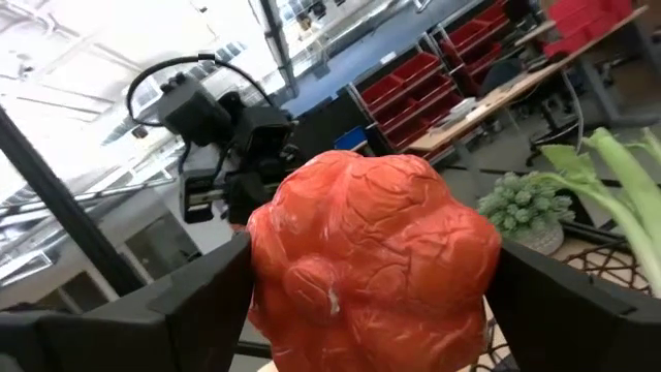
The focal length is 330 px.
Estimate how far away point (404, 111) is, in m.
4.313
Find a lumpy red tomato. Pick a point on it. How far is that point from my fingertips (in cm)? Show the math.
Where the fingertips would meet: pixel (364, 245), depth ~ 10.9 cm
Lumpy red tomato: pixel (372, 253), depth ~ 8.1 cm
Ahead = object depth - fingertip depth = 8.1 - 10.9 = -2.8 cm
Right of the fingertips ~ -0.1 cm
Down from the fingertips ~ -0.3 cm
Distance = sqrt(ahead**2 + right**2 + down**2) = sqrt((-2.8)**2 + (-0.1)**2 + (-0.3)**2) = 2.8 cm
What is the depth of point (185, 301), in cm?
6.4
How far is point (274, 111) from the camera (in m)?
0.367
